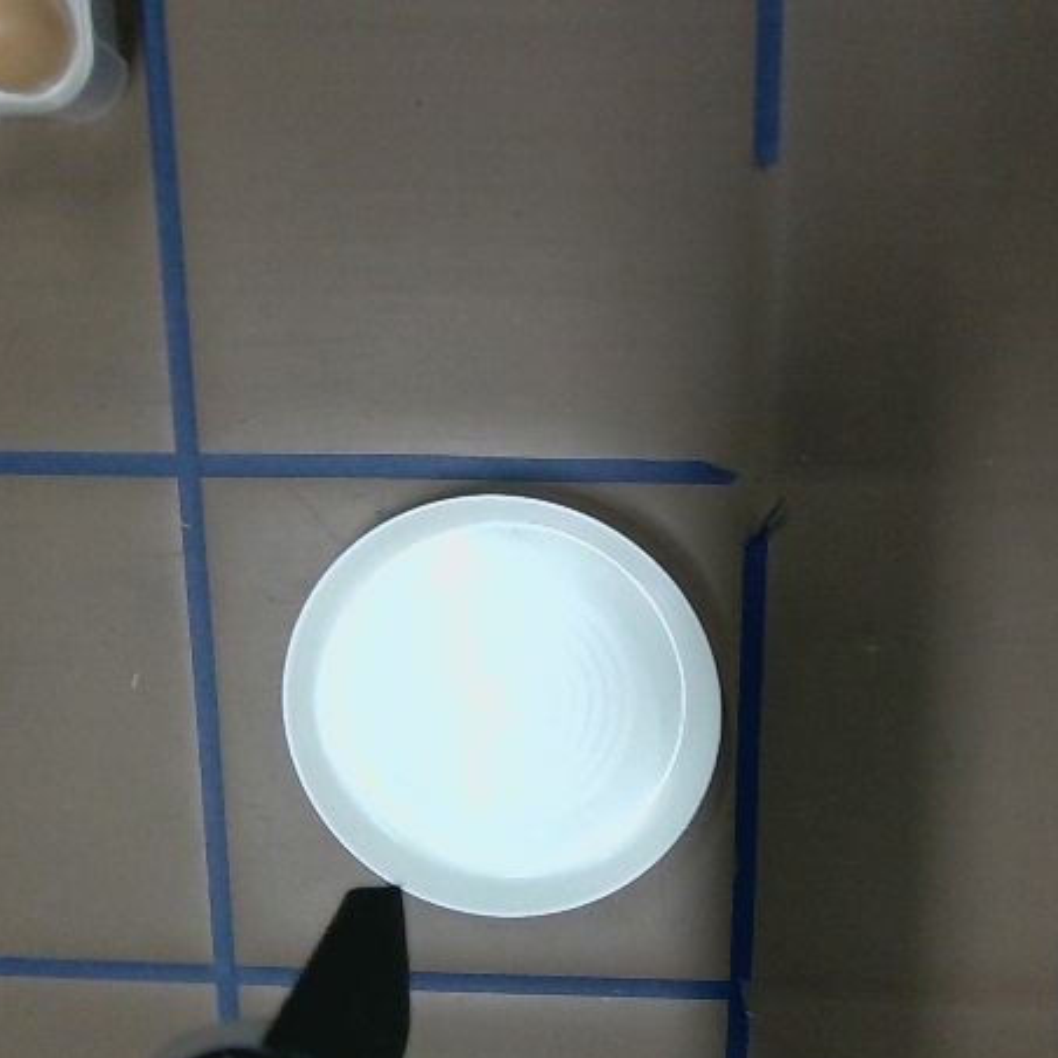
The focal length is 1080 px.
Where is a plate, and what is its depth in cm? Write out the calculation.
Location: (502, 705)
Endpoints: (303, 606), (699, 804)
Size in pixels = sqrt((699 - 303)**2 + (804 - 606)**2) = 443 px
Real size ~ 18.7 cm
Distance from the camera = focal length * real size / size in pixels = 1080 * 18.7 / 443 = 45.6 cm
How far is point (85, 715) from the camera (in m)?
0.48
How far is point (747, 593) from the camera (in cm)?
45.7
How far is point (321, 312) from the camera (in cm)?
43.9
